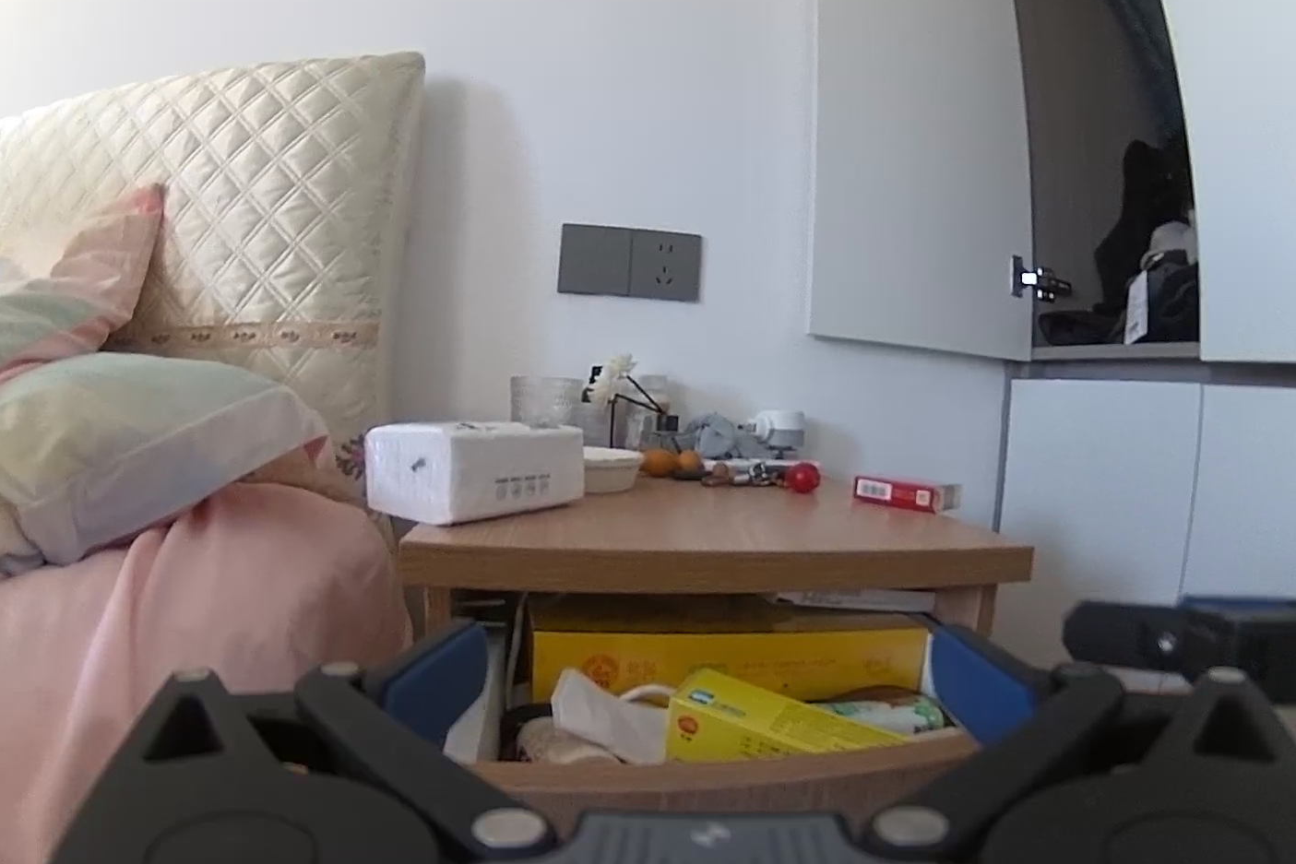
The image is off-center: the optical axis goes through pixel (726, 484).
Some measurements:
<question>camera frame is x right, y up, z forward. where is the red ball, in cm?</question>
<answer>[7.9, -0.8, 63.5]</answer>
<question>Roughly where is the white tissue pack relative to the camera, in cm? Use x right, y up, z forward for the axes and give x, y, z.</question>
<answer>[-15.2, -0.3, 38.1]</answer>
